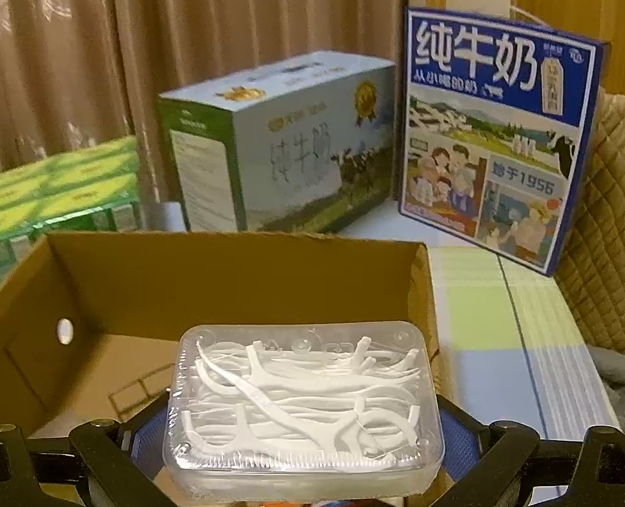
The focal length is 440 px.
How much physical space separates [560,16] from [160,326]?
1.986 ft

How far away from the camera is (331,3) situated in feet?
3.84

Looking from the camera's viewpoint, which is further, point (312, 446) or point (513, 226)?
point (513, 226)

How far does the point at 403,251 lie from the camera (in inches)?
12.74

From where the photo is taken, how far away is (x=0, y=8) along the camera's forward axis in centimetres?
111.8

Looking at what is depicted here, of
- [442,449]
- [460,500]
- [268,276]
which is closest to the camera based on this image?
[460,500]

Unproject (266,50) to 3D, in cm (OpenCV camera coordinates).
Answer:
(-13.5, -62.1, 126.1)

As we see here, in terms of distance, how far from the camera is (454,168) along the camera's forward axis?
0.51 metres

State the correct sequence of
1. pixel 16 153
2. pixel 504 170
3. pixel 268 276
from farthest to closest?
1. pixel 16 153
2. pixel 504 170
3. pixel 268 276

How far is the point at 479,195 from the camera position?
0.51 meters

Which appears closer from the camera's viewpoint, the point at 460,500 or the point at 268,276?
the point at 460,500

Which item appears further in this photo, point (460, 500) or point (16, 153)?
point (16, 153)

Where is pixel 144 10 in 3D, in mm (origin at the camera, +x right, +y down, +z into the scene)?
(-502, -755, 1157)

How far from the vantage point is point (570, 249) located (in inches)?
22.05

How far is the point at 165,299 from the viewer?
385mm

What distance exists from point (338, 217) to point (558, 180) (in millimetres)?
270

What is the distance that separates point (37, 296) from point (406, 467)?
362mm

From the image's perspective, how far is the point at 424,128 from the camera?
0.52 meters

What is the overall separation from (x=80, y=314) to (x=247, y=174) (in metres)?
0.22

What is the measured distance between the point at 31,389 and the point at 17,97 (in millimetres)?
1478

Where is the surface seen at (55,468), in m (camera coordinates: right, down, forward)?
(-0.054, 0.044, 0.075)

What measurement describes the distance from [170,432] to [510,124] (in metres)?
0.45

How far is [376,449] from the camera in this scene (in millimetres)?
103
